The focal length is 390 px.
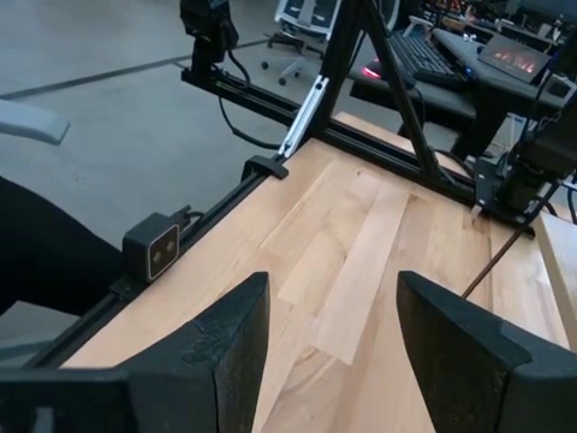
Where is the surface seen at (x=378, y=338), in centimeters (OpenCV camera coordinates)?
(8.8, 12.0, 38.3)

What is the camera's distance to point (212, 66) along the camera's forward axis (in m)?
0.735

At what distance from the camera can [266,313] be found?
0.098 m

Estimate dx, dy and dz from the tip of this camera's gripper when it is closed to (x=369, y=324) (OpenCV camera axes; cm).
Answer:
(6.8, 9.0, 28.6)

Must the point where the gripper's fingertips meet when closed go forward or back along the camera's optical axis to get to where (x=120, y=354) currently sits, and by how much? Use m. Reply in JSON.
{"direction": "forward", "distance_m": 0.197}

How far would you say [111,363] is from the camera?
11.73 inches

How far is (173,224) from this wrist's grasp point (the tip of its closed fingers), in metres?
0.278

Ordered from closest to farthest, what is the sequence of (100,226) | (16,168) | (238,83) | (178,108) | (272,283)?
(272,283) < (238,83) < (100,226) < (16,168) < (178,108)

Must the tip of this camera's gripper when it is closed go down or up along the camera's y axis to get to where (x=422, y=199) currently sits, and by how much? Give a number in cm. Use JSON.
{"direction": "up", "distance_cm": 4.8}

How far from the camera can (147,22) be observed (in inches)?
147.08

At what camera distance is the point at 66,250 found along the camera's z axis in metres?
0.484

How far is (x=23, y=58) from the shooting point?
251.4 centimetres

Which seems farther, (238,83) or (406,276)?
(238,83)

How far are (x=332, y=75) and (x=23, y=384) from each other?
2.154ft

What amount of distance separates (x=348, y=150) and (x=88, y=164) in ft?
4.929

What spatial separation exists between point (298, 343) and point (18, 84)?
2.580m

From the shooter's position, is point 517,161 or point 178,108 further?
point 178,108

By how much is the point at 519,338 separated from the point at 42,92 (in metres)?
2.659

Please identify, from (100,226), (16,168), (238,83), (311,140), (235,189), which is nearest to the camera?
(235,189)

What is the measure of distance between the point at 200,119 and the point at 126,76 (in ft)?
2.238

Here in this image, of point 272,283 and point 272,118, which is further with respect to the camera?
point 272,118

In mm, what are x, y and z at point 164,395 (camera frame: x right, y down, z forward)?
(-13, 19, 42)

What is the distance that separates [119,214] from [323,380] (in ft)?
4.748

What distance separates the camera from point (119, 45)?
3.092m

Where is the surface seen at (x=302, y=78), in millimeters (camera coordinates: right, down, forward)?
(123, -1198, 3434)

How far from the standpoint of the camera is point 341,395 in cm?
32.6

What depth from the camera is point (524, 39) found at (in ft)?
3.205
